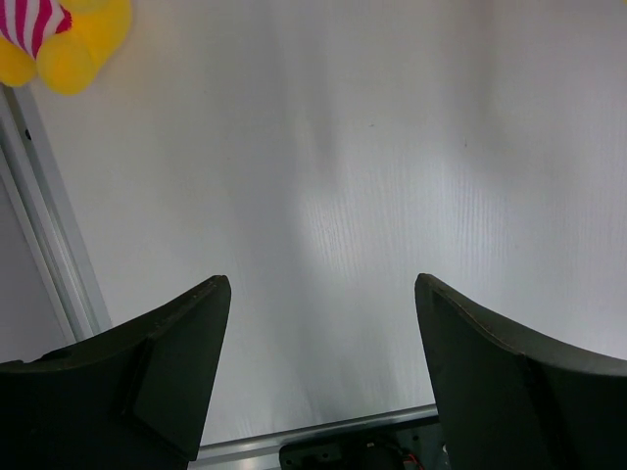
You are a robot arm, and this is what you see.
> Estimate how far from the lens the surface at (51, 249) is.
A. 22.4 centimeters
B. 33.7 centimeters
B
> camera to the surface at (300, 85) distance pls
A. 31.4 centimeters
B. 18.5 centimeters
A
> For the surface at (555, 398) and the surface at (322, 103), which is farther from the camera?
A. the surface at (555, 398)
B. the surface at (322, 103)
B
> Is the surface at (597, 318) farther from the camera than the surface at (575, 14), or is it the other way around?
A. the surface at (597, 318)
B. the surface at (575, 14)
A
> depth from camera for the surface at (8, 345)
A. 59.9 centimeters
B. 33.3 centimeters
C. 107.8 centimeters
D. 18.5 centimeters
B
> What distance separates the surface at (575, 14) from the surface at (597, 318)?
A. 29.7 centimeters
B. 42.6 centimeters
A
